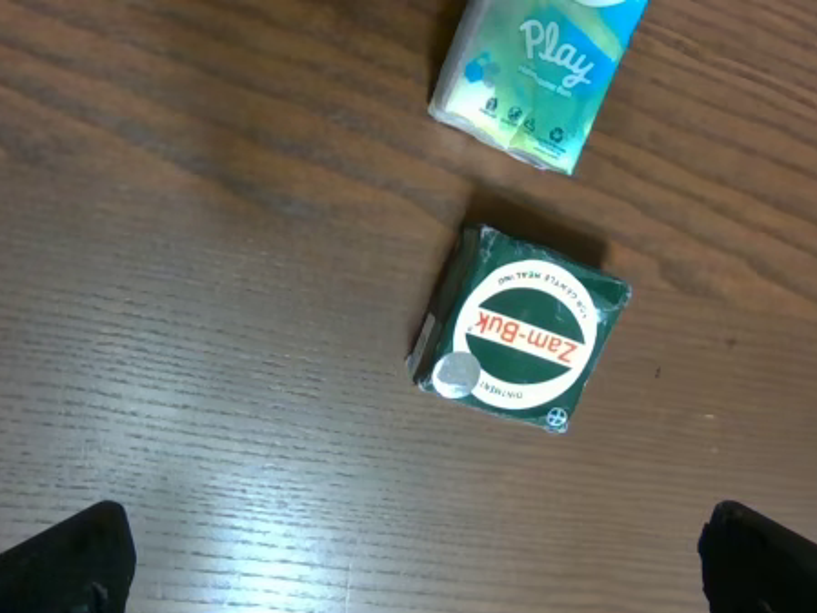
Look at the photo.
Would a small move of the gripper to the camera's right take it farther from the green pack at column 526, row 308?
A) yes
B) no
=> B)
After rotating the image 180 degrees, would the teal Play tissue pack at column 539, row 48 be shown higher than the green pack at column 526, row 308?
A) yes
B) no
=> B)
